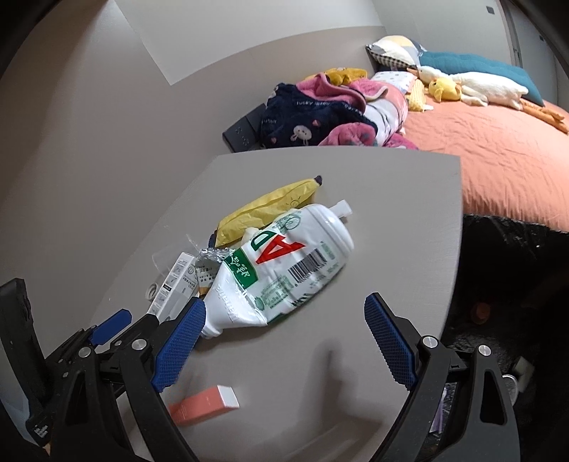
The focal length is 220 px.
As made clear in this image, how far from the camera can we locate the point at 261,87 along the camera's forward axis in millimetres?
532

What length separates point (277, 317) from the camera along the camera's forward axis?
159 mm

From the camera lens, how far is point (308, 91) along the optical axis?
459mm

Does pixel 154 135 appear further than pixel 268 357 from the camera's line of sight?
Yes

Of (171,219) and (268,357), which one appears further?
(171,219)

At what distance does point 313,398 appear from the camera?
0.121m

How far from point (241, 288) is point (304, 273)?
5.1 centimetres

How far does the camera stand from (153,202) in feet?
1.313

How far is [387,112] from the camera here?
1.800 ft

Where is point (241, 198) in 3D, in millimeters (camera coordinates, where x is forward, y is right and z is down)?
(315, -65, -60)

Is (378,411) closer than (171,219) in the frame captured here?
Yes

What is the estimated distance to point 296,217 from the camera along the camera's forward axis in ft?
0.539

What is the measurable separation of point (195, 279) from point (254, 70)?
23.47 inches

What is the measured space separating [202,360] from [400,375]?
177 mm

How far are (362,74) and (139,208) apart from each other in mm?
827

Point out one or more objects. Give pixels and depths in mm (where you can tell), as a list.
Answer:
- small pink box (203,403): 125 mm
- bed (498,153)
- yellow bag (267,210): 245 mm
- crushed bottle (285,263): 159 mm

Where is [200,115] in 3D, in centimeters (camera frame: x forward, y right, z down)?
(42.6, -19.8, -28.9)

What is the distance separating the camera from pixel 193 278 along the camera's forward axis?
230 millimetres
